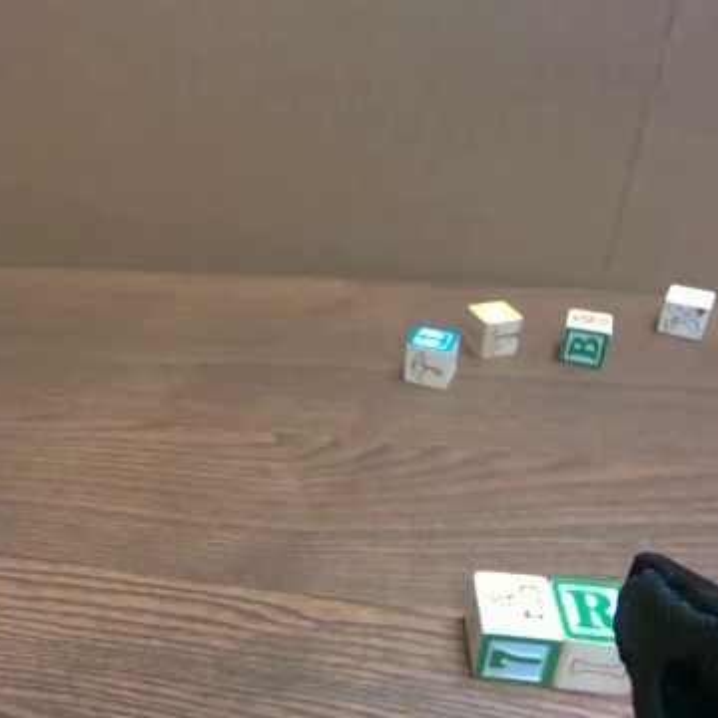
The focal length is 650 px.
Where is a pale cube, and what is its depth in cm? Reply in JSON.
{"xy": [691, 302], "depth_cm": 47.9}
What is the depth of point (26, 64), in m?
0.590
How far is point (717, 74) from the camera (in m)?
0.481
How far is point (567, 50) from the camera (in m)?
0.494
